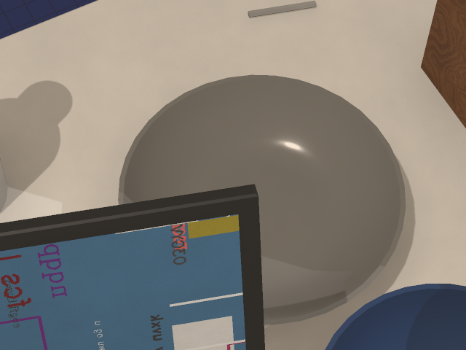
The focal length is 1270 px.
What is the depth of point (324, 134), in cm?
78.1
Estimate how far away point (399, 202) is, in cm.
73.8
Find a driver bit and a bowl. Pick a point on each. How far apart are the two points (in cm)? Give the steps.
Driver bit: at (282, 9), depth ≈ 84.5 cm
Bowl: at (297, 178), depth ≈ 77.8 cm
Offset across the image ≈ 11.2 cm
Depth offset = 84.5 - 77.8 = 6.7 cm
Straight-line distance = √(offset across the image² + depth offset²) = √(11.2² + 6.7²) = 13.1 cm
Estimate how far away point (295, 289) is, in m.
0.735
